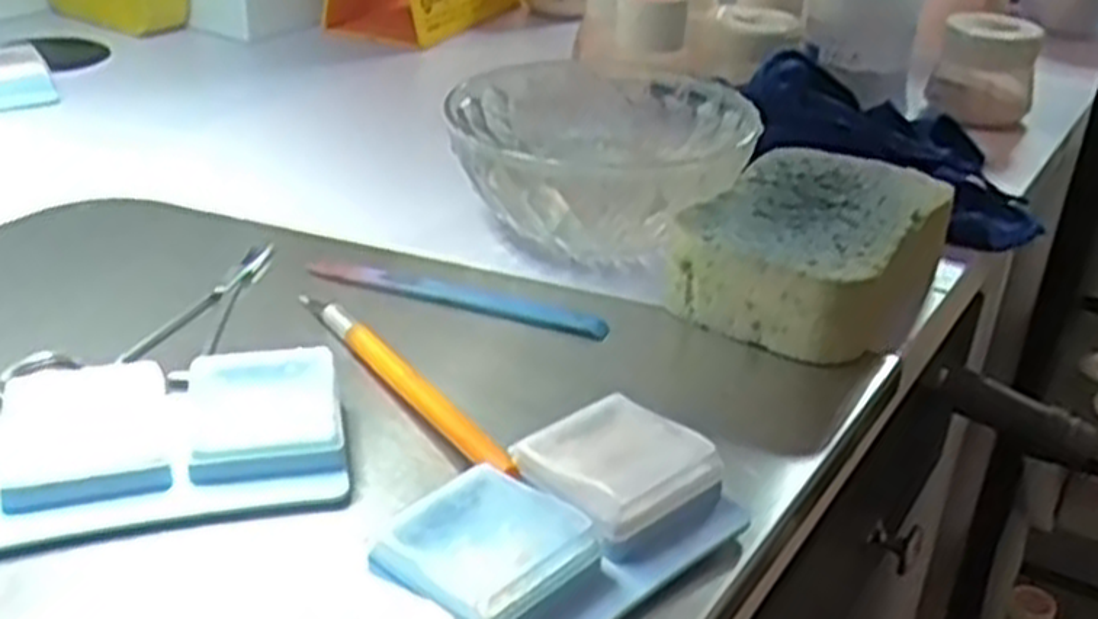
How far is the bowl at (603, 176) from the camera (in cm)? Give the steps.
Opposite edges: (442, 110), (753, 154)
Actual size ≈ 12.7 cm
Size in the image = √((753 - 442)² + (154 - 110)²) = 314 px
Focal length ≈ 1110 px
Depth = focal length × actual size / size in the image = 1110 × 12.7 / 314 = 44.9 cm
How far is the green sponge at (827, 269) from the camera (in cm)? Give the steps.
Opposite edges: (667, 245), (945, 245)
Actual size ≈ 10.4 cm
Size in the image = 945 - 667 = 278 px
Depth = focal length × actual size / size in the image = 1110 × 10.4 / 278 = 41.5 cm
